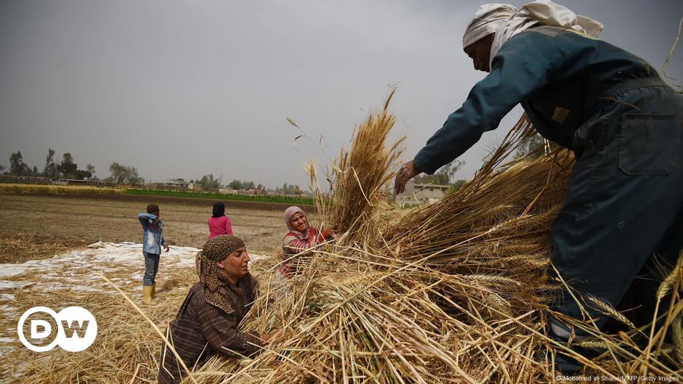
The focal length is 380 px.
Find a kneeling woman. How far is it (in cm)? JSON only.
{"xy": [213, 310], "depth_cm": 196.1}
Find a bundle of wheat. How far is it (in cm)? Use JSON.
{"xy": [363, 175], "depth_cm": 214.7}
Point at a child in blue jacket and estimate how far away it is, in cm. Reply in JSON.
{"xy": [151, 250], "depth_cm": 447.6}
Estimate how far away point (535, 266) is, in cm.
156.5
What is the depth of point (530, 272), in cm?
160.8
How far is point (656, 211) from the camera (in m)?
1.41
